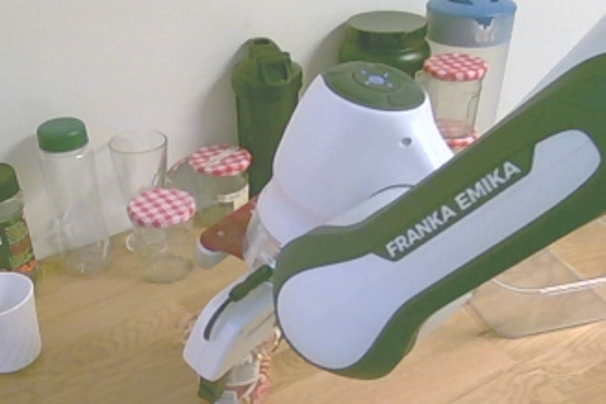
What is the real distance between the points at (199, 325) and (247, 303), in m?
0.042
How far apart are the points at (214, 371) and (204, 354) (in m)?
0.016
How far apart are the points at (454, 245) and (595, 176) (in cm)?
7.2
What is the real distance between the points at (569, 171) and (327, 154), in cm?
18.4
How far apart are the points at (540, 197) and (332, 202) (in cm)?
18.4
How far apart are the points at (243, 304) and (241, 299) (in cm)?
0.5
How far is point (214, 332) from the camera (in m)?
0.565
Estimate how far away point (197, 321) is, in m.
0.573
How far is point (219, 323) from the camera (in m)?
0.559
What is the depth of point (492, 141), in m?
0.343
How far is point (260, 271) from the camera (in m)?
0.568
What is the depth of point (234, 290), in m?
0.550
